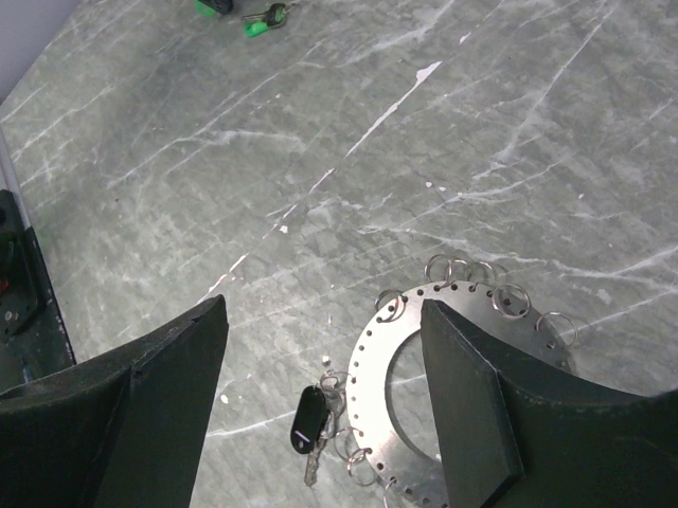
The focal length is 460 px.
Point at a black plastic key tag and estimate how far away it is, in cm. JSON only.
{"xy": [313, 413], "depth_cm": 31.8}
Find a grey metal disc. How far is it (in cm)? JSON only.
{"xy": [404, 466], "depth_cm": 28.8}
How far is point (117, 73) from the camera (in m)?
0.541
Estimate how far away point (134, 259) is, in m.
0.448
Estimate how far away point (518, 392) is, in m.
0.070
